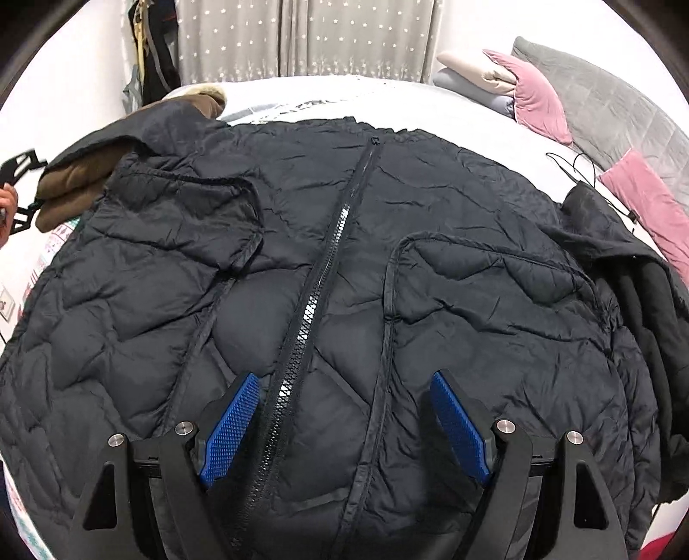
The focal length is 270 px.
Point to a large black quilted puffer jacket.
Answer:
[344,280]

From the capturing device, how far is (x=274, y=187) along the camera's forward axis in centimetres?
24.3

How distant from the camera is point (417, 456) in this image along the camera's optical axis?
0.112m

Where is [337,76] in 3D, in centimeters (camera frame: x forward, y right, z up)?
(96.1, -5.2, 111.9)

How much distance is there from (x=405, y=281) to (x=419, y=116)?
2.139 ft

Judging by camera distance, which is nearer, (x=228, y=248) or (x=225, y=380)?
(x=225, y=380)

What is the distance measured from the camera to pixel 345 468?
10.8 cm

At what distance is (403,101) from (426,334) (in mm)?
894

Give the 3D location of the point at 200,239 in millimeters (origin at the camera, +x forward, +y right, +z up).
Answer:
(170, -108, 48)

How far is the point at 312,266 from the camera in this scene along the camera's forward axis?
0.181 meters

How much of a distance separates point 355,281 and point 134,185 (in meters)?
0.243

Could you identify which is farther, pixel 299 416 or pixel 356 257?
pixel 356 257

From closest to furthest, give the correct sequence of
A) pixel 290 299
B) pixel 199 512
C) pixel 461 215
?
pixel 199 512 → pixel 290 299 → pixel 461 215

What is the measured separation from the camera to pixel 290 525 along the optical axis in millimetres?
89

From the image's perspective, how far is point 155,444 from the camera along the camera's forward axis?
6.1 centimetres

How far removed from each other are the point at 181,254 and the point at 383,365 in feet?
0.518

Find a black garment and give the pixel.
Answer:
[637,280]

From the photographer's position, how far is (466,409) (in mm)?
84

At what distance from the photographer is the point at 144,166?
0.196 metres
